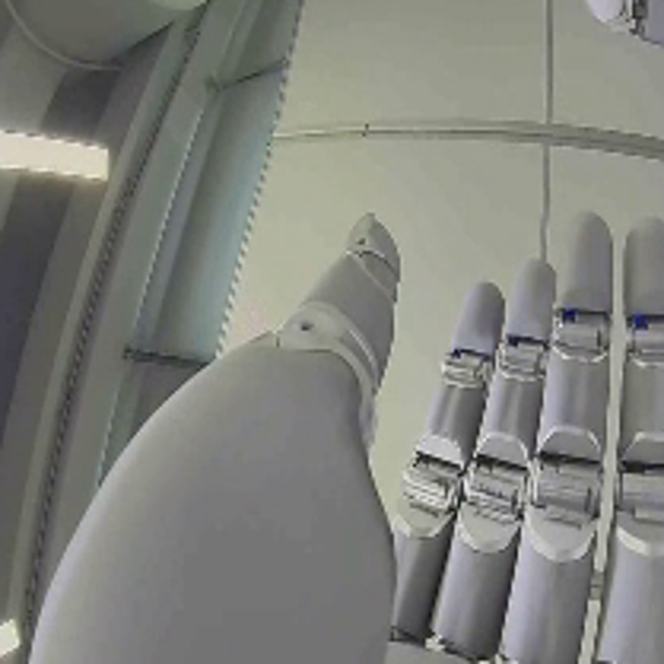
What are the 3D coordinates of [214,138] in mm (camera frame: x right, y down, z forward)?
(-578, -774, 2033)

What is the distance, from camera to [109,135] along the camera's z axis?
1.832 meters

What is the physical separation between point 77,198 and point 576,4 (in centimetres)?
200.2

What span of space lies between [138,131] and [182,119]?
268mm

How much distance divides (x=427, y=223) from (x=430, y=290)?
14.4cm

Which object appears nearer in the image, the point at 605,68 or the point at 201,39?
the point at 605,68

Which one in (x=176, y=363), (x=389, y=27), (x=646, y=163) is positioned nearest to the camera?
(x=646, y=163)

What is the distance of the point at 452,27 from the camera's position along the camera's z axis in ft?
3.782

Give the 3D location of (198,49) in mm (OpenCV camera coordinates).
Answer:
(-680, -1172, 2012)

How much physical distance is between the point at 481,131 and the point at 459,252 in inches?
11.03

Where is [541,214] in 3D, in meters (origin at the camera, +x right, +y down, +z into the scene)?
(0.490, -0.231, 0.939)

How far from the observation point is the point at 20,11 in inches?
57.92

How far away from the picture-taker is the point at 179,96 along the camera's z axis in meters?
1.963

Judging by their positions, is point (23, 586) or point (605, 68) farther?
point (23, 586)

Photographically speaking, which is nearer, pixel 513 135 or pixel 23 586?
pixel 513 135

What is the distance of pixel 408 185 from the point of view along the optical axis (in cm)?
111.4

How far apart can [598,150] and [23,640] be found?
253.3 centimetres

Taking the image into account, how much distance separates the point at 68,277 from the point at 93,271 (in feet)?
0.377

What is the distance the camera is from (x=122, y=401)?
191.3cm

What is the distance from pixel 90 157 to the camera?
155.1 cm

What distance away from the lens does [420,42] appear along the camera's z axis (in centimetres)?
119.0

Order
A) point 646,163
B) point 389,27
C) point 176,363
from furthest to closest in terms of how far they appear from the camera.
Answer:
point 176,363, point 389,27, point 646,163

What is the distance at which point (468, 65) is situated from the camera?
110.4 cm
